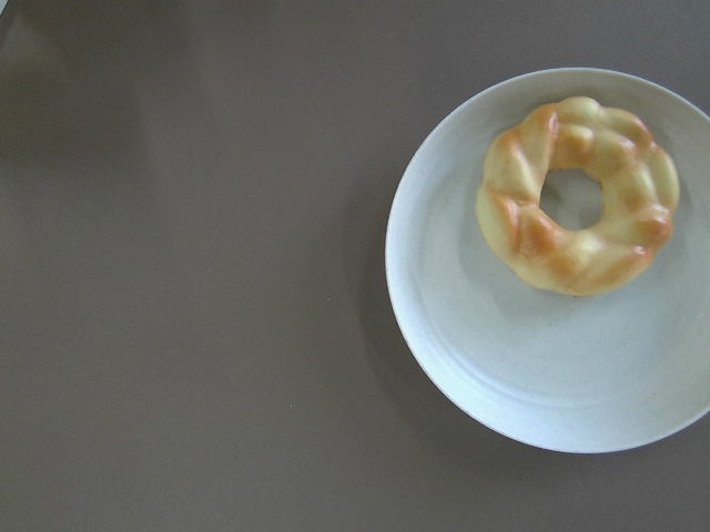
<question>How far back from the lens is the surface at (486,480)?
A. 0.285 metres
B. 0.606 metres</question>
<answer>A. 0.285 metres</answer>
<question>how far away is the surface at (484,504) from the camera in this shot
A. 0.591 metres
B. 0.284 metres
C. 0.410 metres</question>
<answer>B. 0.284 metres</answer>
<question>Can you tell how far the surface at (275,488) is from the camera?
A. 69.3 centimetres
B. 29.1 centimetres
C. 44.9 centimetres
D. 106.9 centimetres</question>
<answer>B. 29.1 centimetres</answer>
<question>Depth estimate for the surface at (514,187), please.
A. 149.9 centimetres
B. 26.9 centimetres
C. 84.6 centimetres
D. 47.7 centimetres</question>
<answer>B. 26.9 centimetres</answer>
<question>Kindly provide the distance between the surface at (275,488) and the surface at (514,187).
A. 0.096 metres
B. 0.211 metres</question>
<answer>B. 0.211 metres</answer>
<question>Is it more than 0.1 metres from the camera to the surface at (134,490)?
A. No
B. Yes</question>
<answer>B. Yes</answer>
